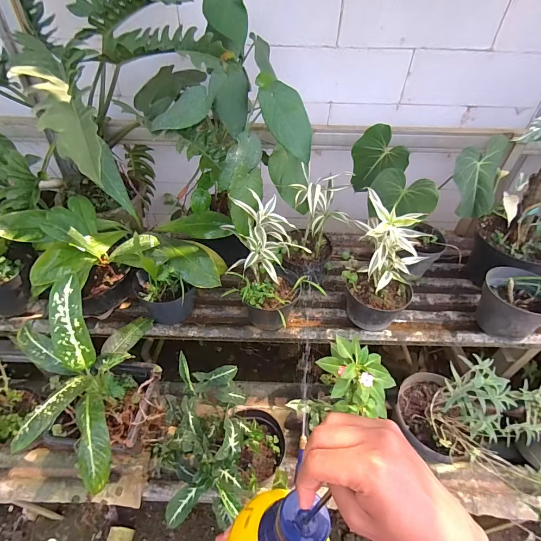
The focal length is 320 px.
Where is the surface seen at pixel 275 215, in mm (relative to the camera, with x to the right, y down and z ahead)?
(11, -132, 782)

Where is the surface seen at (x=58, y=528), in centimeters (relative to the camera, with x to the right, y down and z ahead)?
(-79.7, 97.1, 121.5)

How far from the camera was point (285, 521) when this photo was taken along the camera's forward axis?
0.334 m

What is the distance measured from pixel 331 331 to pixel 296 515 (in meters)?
0.642

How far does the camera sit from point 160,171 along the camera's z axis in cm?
166.5

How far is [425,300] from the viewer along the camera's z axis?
106.7 cm

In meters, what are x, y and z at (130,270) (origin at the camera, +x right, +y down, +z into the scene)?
(-0.402, -0.001, 0.923)

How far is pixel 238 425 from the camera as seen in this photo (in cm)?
81.1

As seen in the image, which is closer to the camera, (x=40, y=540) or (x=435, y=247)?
(x=435, y=247)

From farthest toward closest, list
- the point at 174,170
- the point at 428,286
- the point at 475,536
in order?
the point at 174,170 → the point at 428,286 → the point at 475,536

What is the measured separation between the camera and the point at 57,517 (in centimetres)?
123.6

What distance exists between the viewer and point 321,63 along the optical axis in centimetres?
133.2

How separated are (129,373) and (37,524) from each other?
0.858 m

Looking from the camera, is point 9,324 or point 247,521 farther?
point 9,324

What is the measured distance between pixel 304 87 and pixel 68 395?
1395mm

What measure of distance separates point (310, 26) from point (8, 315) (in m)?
1.466

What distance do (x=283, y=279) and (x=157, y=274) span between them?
360 millimetres

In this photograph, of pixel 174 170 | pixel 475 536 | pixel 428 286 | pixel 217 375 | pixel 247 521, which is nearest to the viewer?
pixel 475 536

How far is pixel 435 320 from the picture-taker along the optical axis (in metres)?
1.013

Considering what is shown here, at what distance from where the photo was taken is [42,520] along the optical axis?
126.2cm

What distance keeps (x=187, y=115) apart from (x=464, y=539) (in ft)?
3.051

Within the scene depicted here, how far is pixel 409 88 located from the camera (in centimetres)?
139.1

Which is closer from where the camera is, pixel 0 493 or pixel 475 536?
pixel 475 536
